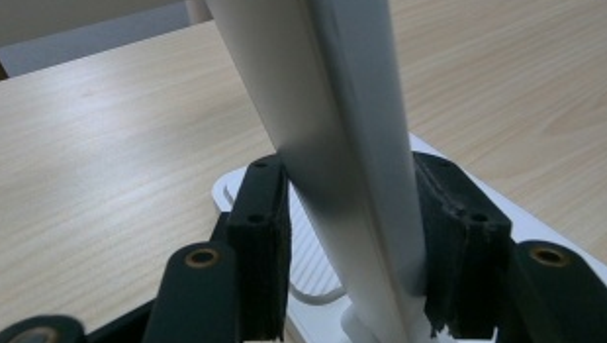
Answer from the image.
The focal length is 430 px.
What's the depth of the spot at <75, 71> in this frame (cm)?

39.0 cm.

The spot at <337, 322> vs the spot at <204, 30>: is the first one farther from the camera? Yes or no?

No.

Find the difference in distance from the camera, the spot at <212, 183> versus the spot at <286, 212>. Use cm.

16.1 cm.

